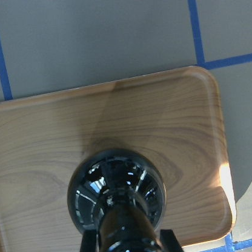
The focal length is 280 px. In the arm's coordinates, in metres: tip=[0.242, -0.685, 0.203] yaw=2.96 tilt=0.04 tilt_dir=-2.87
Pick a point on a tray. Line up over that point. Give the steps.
Tray: at (32, 151)
Going straight down, the gripper lands at: (111, 177)
Error right in the picture ~ -0.099 m
Error up in the picture ~ 0.034 m
Picture right, in the arm's axes = (cos(yaw), sin(yaw)) = (cos(2.96), sin(2.96)) = (-0.984, 0.181)
Picture up, in the arm's axes = (-sin(yaw), cos(yaw)) = (-0.181, -0.984)
Move = error right * picture right + error up * picture up = -0.099 * (-0.984, 0.181) + 0.034 * (-0.181, -0.984) = (0.091, -0.051) m
New position = tip + move = (0.242, -0.685) + (0.091, -0.051) = (0.333, -0.736) m
Distance to move = sqrt(0.091**2 + (-0.051)**2) = 0.104 m
Lined up before the move (within 0.02 m)? 0.104 >= 0.02, so no
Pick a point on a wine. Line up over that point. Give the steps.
Wine: at (117, 182)
Going straight down, the gripper lands at: (111, 177)
Error right in the picture ~ -0.003 m
Error up in the picture ~ 0.030 m
Picture right, in the arm's axes = (cos(yaw), sin(yaw)) = (cos(2.96), sin(2.96)) = (-0.984, 0.181)
Picture up, in the arm's axes = (-sin(yaw), cos(yaw)) = (-0.181, -0.984)
Move = error right * picture right + error up * picture up = -0.003 * (-0.984, 0.181) + 0.030 * (-0.181, -0.984) = (-0.002, -0.030) m
New position = tip + move = (0.242, -0.685) + (-0.002, -0.030) = (0.240, -0.715) m
Distance to move = sqrt((-0.002)**2 + (-0.030)**2) = 0.030 m
Lined up before the move (within 0.02 m)? 0.030 >= 0.02, so no
